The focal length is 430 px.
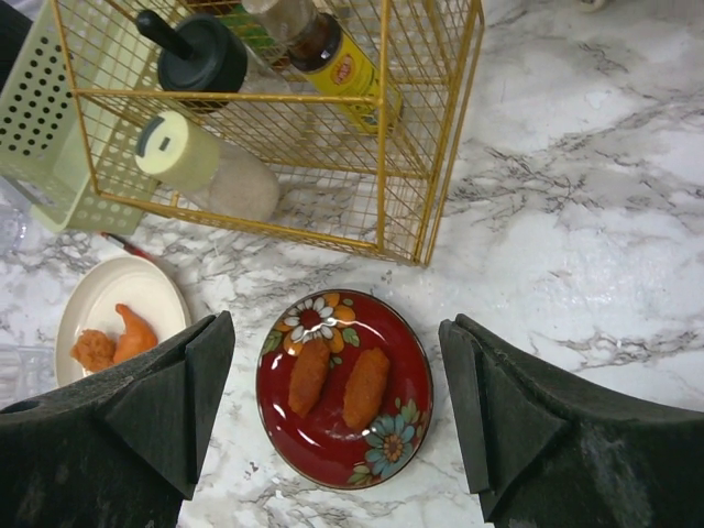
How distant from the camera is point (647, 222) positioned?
0.975 feet

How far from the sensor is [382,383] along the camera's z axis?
33.6cm

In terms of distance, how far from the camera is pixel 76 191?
54.7cm

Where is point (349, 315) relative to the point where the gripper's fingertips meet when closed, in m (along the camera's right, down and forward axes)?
(0.001, 0.021, 0.218)

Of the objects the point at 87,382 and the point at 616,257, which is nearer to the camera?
the point at 87,382

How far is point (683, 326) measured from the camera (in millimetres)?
281

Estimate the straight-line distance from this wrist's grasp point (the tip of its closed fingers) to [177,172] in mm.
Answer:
198

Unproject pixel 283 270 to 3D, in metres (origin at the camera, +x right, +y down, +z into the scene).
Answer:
(-0.069, 0.003, 0.411)

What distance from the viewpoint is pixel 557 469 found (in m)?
0.070

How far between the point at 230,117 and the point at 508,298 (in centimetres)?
25.5

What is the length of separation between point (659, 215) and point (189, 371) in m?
0.319

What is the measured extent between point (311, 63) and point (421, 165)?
0.097 meters

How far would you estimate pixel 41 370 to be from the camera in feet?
1.676

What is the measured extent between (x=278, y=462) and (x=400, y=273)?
0.204 meters

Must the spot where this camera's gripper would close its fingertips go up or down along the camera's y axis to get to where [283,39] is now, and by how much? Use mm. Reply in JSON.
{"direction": "up", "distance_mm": 144}

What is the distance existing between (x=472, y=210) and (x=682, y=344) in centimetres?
16.9

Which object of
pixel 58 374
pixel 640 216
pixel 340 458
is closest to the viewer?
pixel 640 216

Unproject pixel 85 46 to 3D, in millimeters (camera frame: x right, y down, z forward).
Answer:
(-340, -278, 536)

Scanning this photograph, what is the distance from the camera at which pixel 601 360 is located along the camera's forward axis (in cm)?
29.8

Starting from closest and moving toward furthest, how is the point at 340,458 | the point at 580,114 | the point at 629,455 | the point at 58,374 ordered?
the point at 629,455 < the point at 580,114 < the point at 340,458 < the point at 58,374

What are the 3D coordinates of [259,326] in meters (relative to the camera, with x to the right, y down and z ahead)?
(-0.093, 0.057, 0.414)

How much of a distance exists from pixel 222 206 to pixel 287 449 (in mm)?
209

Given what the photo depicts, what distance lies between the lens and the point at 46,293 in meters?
0.551

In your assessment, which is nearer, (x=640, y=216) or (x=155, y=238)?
(x=640, y=216)

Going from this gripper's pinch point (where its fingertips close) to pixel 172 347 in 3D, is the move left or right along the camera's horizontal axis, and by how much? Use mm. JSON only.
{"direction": "left", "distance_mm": 40}

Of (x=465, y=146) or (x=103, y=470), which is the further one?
(x=465, y=146)

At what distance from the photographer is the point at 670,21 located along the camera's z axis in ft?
1.010
